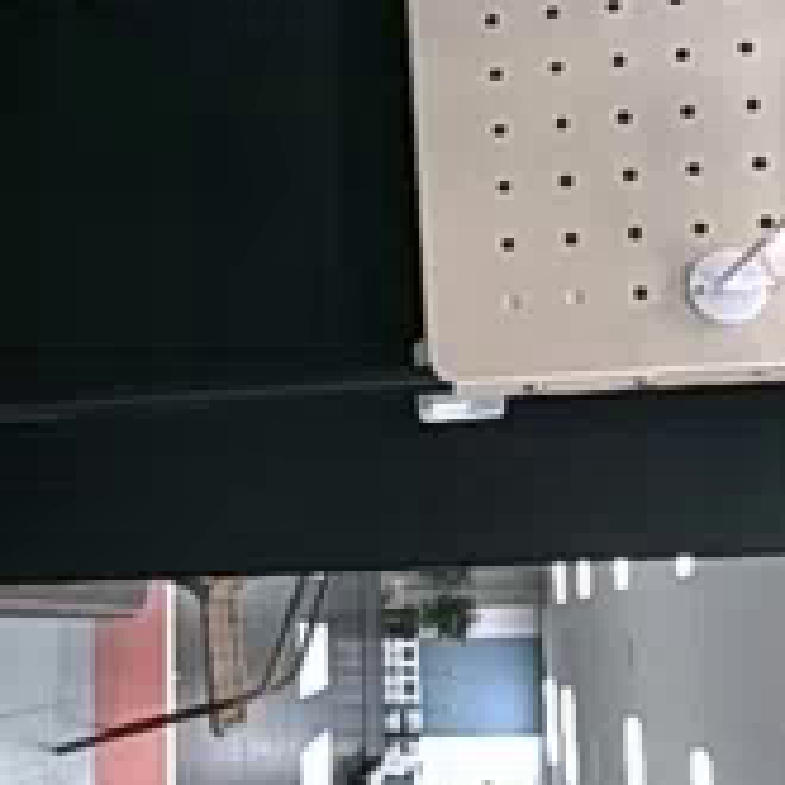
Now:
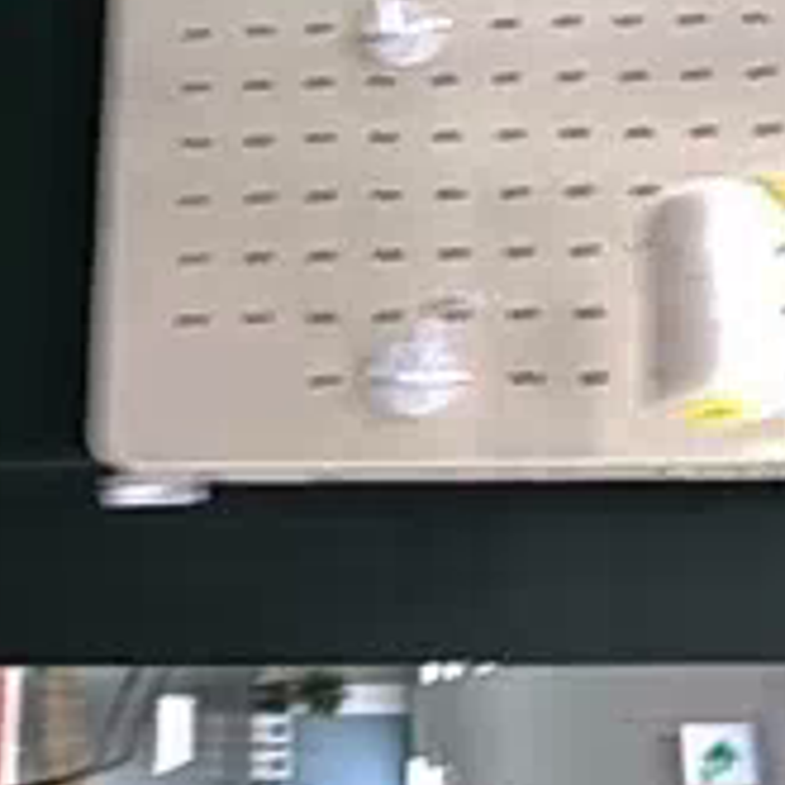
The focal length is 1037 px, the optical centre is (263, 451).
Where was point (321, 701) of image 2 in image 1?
[448, 625]
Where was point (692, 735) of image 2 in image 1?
out of view
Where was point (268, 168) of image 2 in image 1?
[569, 94]
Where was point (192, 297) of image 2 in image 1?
[504, 221]
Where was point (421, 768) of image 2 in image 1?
[552, 690]
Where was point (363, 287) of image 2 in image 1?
[672, 202]
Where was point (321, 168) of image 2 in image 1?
[621, 90]
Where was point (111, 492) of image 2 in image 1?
[422, 409]
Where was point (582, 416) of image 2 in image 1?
out of view
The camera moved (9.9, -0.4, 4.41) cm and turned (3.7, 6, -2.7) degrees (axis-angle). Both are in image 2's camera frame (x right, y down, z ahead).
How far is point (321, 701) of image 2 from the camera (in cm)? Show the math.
Same point in image 1: (448, 625)
Lens distortion: small
With the camera's turn undone = (448, 625) rotated by (-3.7, -6, 2.7) degrees = (329, 698)
Shift in x = 329 - 321 = 8 px, too small to triangulate
Depth by eye: about 462.0 cm
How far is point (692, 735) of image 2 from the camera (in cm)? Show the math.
Same point in image 1: out of view, so can't triangulate
Depth by eye: about 379.0 cm
